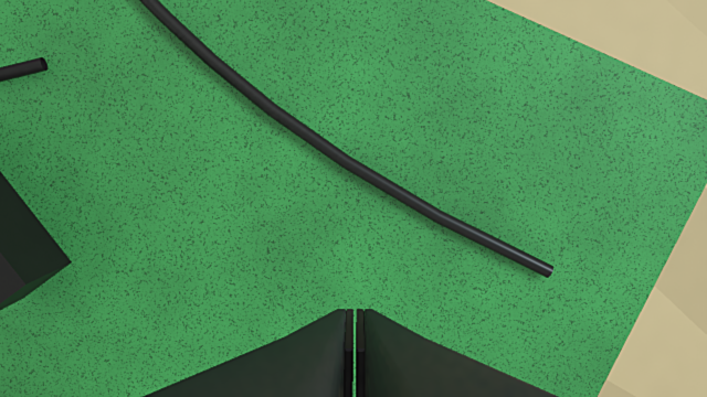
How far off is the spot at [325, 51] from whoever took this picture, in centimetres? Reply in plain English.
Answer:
It's roughly 32.4 centimetres from the lens.
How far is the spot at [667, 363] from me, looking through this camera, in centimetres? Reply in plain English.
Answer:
34.0 centimetres from the camera.
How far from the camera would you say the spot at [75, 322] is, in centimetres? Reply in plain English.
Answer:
34.3 centimetres, roughly.
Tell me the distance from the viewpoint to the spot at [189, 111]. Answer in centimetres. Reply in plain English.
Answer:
Maybe 32.9 centimetres.
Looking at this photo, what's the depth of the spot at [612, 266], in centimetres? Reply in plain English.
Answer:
Its depth is about 33.4 centimetres.
